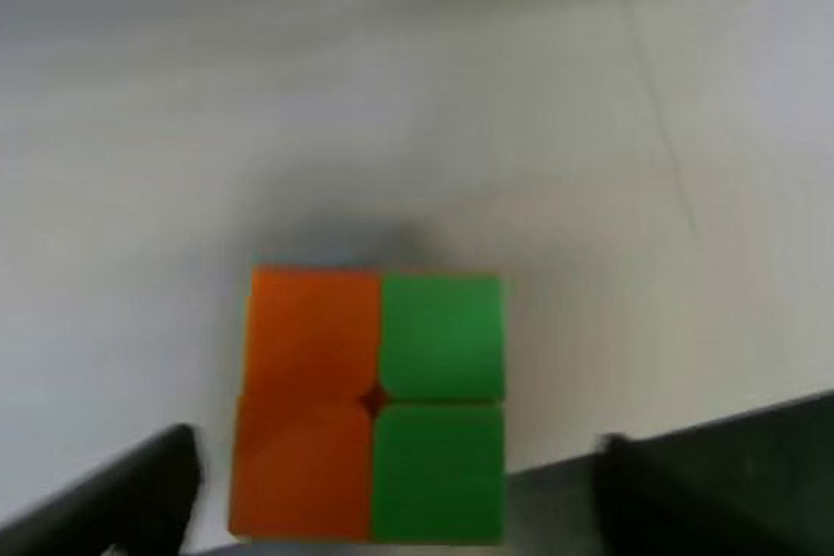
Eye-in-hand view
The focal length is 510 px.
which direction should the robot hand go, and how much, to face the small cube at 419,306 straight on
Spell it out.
right by zero centimetres and up by one centimetre
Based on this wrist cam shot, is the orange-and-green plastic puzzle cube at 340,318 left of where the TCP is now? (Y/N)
Y
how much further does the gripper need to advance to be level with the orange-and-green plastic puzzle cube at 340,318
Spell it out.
three centimetres
